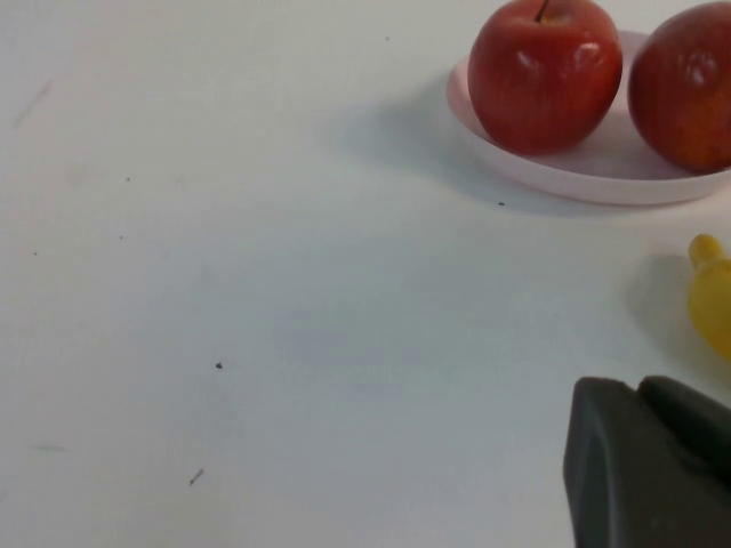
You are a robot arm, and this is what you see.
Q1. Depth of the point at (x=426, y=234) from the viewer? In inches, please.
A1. 13.6in.

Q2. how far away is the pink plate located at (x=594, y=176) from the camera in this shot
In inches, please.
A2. 14.6in.

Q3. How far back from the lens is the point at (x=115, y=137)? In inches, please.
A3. 17.0in.

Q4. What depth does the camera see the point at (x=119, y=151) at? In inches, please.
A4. 16.5in.

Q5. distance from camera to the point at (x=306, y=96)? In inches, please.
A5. 18.2in.

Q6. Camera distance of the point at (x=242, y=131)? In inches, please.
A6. 16.9in.

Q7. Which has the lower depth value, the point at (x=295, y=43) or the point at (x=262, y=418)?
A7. The point at (x=262, y=418).

